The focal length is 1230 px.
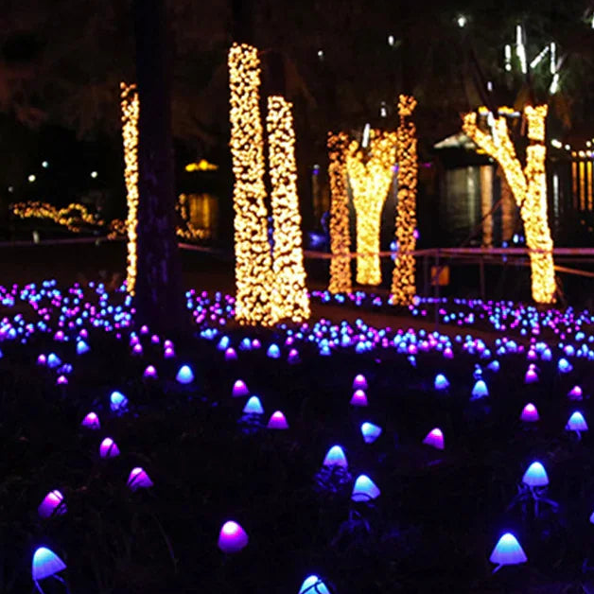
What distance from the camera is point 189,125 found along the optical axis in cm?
2284

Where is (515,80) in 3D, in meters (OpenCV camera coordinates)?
(4.22, -4.16, 23.91)

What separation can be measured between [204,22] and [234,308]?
402 cm

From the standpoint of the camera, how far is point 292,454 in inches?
225

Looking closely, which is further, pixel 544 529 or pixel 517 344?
pixel 517 344

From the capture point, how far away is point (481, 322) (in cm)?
1900

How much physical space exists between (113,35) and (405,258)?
680 centimetres

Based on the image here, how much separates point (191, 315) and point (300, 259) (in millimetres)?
2758

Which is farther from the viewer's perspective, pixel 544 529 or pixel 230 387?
pixel 230 387

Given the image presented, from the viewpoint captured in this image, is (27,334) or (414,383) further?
(27,334)

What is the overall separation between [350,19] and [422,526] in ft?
48.5

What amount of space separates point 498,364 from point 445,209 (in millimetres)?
71210

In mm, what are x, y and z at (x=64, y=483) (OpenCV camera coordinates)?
(-879, 707, 4640)

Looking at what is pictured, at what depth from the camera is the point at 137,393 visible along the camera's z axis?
7.51 meters

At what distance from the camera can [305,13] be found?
17.9m

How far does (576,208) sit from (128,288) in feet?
202

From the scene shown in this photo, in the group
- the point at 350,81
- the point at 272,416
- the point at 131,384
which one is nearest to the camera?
the point at 272,416

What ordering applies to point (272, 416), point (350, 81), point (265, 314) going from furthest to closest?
1. point (350, 81)
2. point (265, 314)
3. point (272, 416)

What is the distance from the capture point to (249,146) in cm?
1579

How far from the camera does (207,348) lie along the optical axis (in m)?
10.2

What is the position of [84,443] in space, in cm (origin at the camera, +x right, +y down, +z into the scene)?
(-99, 68, 575)

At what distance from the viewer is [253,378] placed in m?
8.19

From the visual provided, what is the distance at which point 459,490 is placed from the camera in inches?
207
